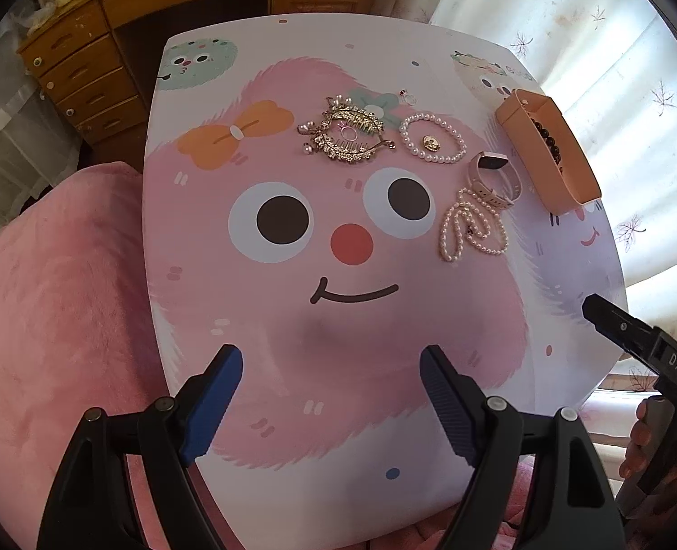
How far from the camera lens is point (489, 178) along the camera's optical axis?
263 mm

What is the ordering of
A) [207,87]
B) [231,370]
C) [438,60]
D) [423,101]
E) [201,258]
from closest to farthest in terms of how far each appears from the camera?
[231,370] < [201,258] < [207,87] < [423,101] < [438,60]

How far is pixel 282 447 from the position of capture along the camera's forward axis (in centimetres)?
18.5

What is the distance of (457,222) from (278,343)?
191 mm

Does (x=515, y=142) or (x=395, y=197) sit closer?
(x=395, y=197)

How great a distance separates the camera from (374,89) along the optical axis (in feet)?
0.853

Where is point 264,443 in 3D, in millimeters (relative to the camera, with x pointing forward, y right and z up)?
(183, -57, -133)

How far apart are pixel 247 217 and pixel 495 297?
0.239 meters

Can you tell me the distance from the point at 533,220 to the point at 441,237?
147 millimetres

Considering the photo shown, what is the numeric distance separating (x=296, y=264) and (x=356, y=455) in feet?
0.544

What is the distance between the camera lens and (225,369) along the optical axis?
3.84 inches

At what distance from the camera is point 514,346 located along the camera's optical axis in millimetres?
233

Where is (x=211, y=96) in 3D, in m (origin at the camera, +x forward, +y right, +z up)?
(0.226, -0.134, 0.190)

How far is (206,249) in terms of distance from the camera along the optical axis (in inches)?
7.94

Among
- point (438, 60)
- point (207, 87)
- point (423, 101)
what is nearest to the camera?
point (207, 87)

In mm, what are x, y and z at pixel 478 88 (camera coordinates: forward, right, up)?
(299, 208, 273)

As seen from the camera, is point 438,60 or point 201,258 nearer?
point 201,258

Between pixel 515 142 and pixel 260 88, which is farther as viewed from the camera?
pixel 515 142

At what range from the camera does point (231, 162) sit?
217mm

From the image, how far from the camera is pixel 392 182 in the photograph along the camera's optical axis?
0.239 m

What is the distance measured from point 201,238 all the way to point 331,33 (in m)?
0.330

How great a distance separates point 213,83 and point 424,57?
29.0 cm

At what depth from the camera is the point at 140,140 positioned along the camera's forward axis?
0.803 meters
